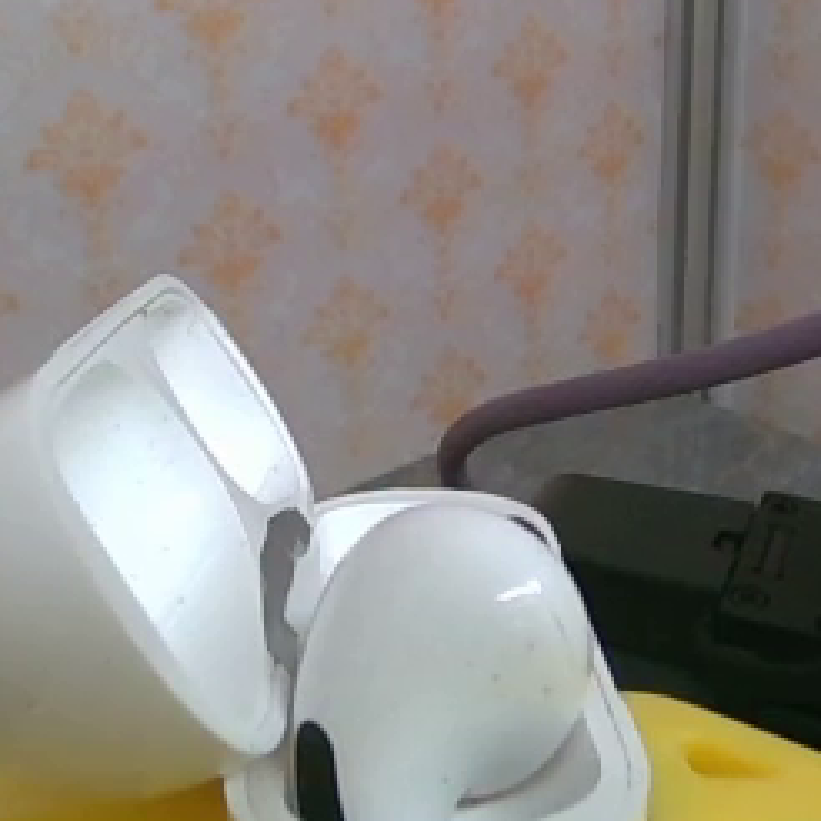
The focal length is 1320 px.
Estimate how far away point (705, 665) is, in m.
0.245
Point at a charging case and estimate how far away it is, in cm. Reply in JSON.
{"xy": [88, 518], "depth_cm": 5.9}
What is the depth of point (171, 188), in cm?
63.5
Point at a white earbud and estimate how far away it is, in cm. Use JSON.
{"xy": [452, 652], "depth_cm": 6.6}
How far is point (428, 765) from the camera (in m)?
0.065
